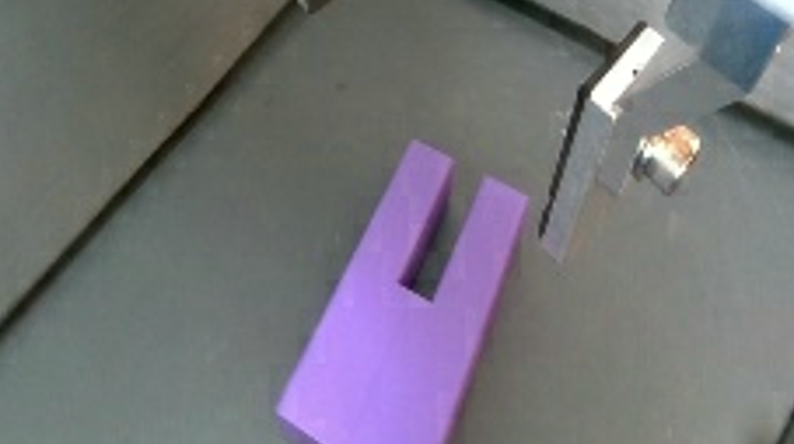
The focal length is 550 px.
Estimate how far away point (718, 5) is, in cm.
9.0
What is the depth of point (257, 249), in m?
0.23
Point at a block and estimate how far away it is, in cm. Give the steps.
Position in the image: (376, 393)
Endpoints: (337, 293), (474, 362)
Span in the image = sqrt((474 - 337)^2 + (362 - 293)^2) = 153 px
True span ≈ 5.1 cm
Distance from the camera = focal length * true span / span in the image = 550 * 5.1 / 153 = 18.3 cm
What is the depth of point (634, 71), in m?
0.11
